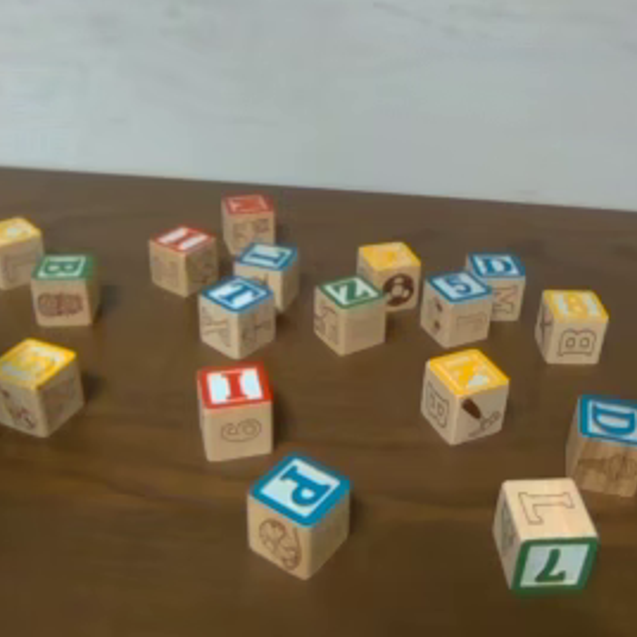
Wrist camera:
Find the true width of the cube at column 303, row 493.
Close to 1.6 inches.

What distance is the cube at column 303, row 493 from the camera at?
I'd estimate 11.5 inches.

